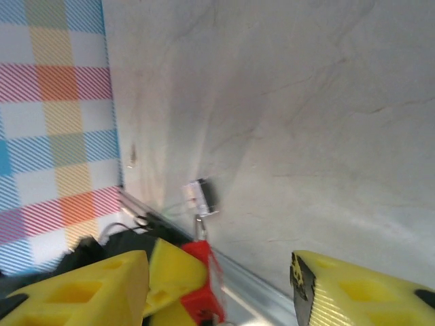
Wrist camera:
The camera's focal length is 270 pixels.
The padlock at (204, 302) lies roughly 9.1 centimetres from the fingertips.
